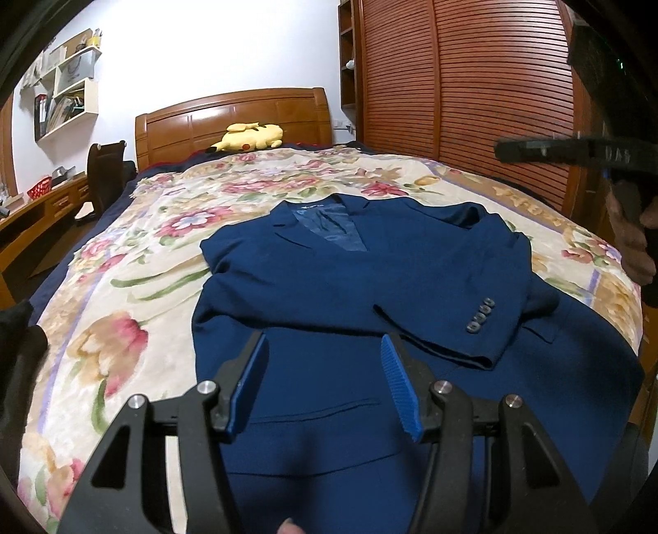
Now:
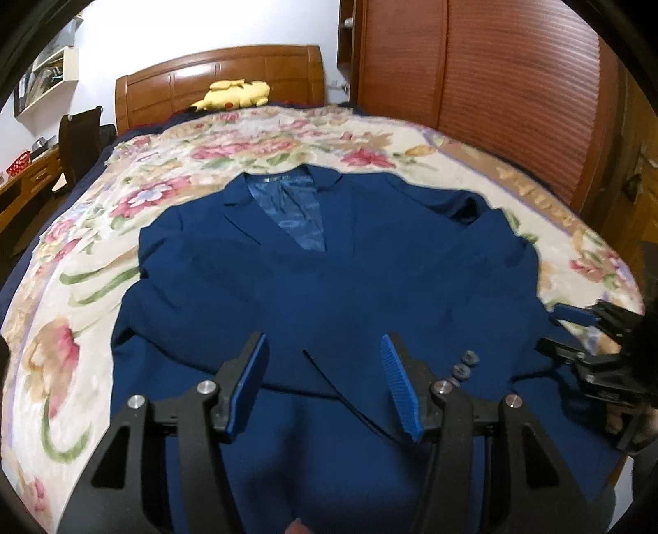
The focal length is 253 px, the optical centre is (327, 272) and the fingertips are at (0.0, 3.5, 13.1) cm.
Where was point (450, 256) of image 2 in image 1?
[462, 249]
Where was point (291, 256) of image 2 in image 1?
[344, 255]
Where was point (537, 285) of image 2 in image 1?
[534, 267]
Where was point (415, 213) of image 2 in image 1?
[432, 225]
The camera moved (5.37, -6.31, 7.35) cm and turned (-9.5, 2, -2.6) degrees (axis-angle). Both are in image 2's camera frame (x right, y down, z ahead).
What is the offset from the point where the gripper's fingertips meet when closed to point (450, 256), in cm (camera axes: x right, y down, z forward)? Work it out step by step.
In image 1: (462, 249)
Lens distortion: large, but it has little effect on this depth
Corrected for the turn = (462, 249) rotated by (9.5, -2, 2.6) degrees = (456, 213)
Disparity in y = 213 - 256 = -43 px
Pixels from centre = 213 - 272 = -59 px
Depth = (focal length * move down - pixels from centre * move ahead) / disparity = (253 * (-6.31) - (-59) * 7.35) / (-43) = (-1596.43 - (-433.65)) / (-43) = -1162.78 / (-43) = 27.0 cm
Right of the camera ≈ 14.4 cm
Down from the camera ≈ -1.9 cm
From the fingertips = (right, down, depth) - fingertips = (14.4, -1.9, 27.0) - (0.0, 3.5, 13.1) = (14.4, -5.4, 13.9) cm
Would the fingertips close on that exact spot? no
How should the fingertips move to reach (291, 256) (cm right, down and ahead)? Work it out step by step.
In image 1: (344, 255)
Lens distortion: small
Corrected for the turn = (344, 255) rotated by (9.5, -2, 2.6) degrees = (337, 213)
Disparity in x = 337 - 291 = 46 px
Pixels from centre = 337 - 327 = 10 px
Depth = (focal length * move right - pixels from centre * move ahead) / disparity = (253 * 5.37 - 10 * 7.35) / 46 = (1358.61 - 73.5) / 46 = 1285.11 / 46 = 27.9 cm
Right of the camera = (x - centre x) * depth / focal length = (291 - 327) * 27.9 / 253 = -4.0 cm
Down from the camera = (y - centre y) * depth / focal length = (256 - 272) * 27.9 / 253 = -1.8 cm
From the fingertips = (right, down, depth) - fingertips = (-4.0, -1.8, 27.9) - (0.0, 3.5, 13.1) = (-4.0, -5.3, 14.8) cm
Would the fingertips close on that exact spot? no
